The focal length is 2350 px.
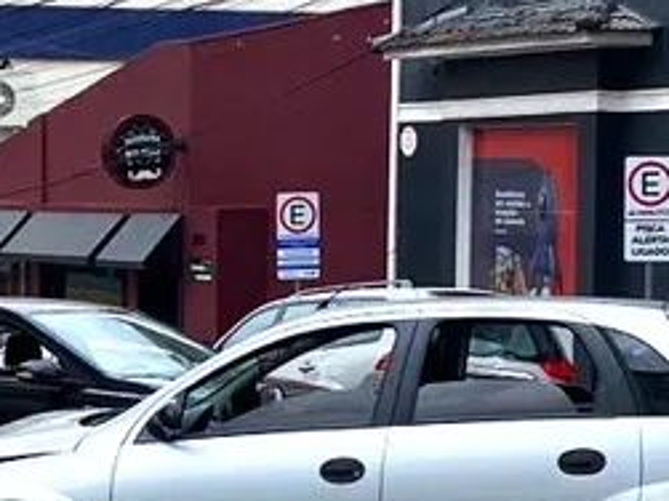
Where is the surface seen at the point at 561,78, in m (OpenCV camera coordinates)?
(2.19, -1.67, 23.34)

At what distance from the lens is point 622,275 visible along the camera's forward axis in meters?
23.2

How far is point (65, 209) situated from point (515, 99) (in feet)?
41.0

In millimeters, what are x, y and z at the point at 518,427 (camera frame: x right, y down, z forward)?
(778, 755, 10125)

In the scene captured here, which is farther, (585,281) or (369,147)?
(369,147)

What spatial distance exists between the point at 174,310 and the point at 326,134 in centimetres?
323

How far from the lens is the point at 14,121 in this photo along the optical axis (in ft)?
132

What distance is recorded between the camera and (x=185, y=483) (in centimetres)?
1030

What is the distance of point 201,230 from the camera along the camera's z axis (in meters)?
32.1

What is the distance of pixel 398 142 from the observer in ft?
84.8

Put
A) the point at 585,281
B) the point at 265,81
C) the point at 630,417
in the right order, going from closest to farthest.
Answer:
the point at 630,417, the point at 585,281, the point at 265,81

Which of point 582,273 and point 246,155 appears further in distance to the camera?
point 246,155

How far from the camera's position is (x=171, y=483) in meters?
10.3

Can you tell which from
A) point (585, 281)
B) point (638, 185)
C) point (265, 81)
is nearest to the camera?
point (638, 185)

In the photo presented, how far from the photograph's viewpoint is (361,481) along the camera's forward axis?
10130mm

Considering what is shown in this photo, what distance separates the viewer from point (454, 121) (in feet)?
82.2

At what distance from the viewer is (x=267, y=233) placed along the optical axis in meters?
32.1

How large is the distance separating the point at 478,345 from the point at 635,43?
41.5ft

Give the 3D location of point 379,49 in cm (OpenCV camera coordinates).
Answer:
(48, -214, 2533)

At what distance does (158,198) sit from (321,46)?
3084 millimetres

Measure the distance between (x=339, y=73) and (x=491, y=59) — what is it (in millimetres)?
8306

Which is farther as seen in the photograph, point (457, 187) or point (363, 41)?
point (363, 41)

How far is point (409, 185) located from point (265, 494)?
1584cm
